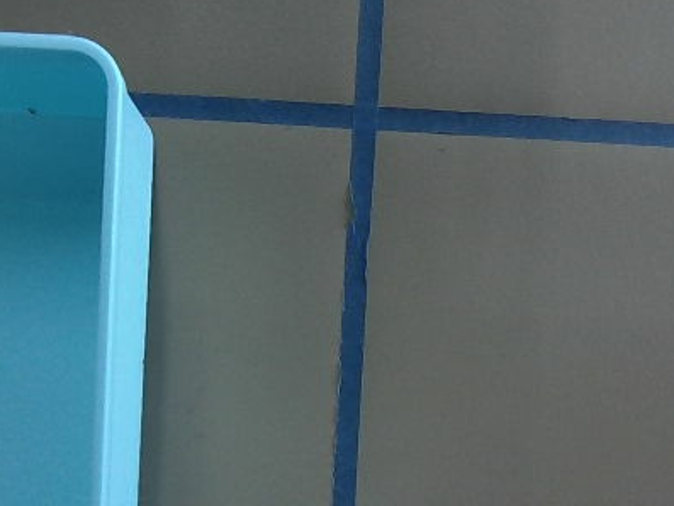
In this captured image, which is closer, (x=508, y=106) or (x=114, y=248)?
(x=114, y=248)

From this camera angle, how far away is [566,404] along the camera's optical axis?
1.132 ft

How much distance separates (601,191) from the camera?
1.122ft

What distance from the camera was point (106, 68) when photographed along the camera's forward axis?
225 millimetres

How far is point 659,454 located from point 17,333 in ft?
0.923

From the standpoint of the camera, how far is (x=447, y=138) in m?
0.338

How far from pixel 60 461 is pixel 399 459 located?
14.3 centimetres

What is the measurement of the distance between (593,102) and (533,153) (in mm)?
34

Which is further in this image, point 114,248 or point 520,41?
point 520,41

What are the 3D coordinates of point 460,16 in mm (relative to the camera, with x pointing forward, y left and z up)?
(337, -54, 103)

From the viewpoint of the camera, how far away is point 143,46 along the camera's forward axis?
1.087 ft

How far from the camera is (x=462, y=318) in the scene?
342mm

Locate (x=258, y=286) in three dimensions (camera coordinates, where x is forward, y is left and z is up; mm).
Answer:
(337, 33, -14)

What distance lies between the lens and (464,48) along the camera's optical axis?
33.7cm

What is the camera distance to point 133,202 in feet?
0.899

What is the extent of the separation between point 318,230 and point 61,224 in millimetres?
107

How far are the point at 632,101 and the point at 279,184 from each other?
159 mm

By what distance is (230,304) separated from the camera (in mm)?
337

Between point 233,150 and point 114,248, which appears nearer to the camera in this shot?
point 114,248

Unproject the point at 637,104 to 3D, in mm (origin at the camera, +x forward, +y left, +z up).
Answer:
(341, -132, 65)

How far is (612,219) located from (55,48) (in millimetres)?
237
